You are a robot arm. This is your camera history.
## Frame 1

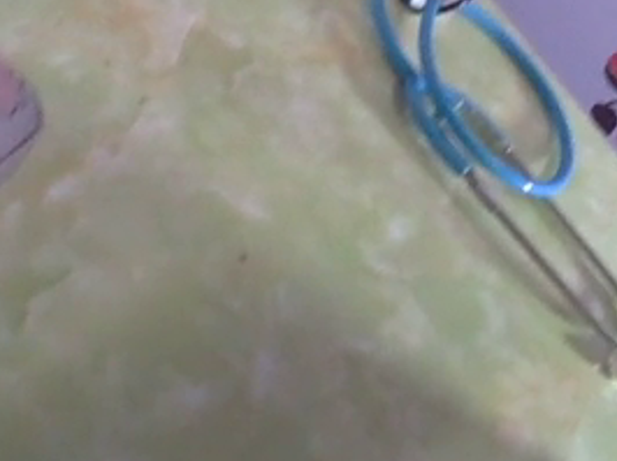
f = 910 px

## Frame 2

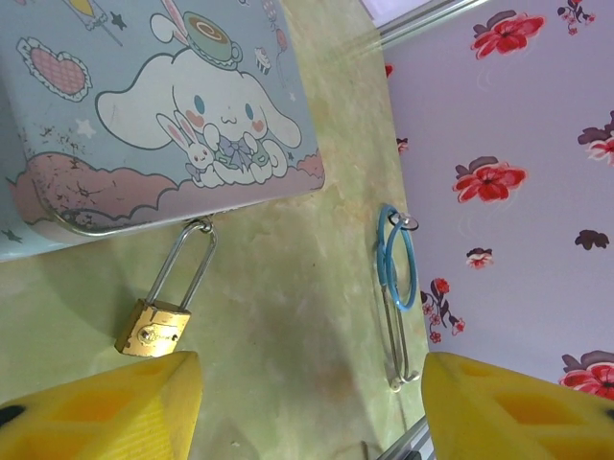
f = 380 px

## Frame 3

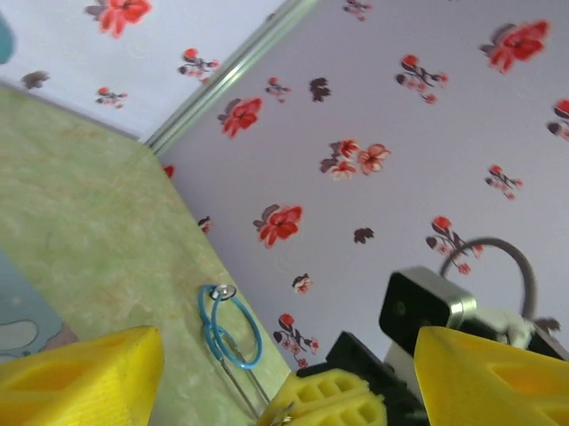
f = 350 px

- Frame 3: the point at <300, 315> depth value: 74.2 cm.
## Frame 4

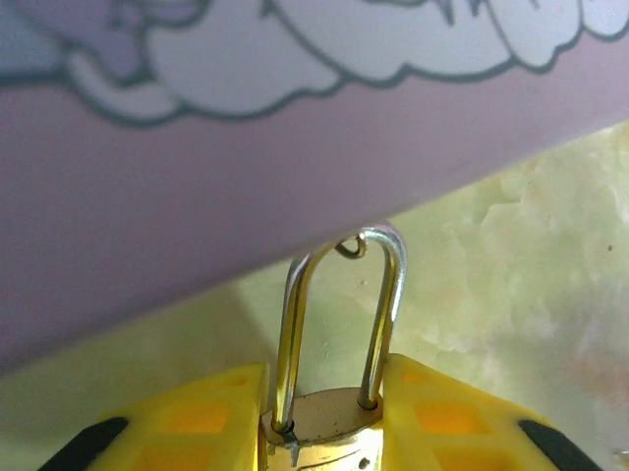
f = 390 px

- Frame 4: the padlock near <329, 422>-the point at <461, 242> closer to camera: The padlock near <329, 422>.
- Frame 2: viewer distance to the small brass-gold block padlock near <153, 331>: 18.3 cm.
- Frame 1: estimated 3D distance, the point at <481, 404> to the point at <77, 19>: 21.8 cm.
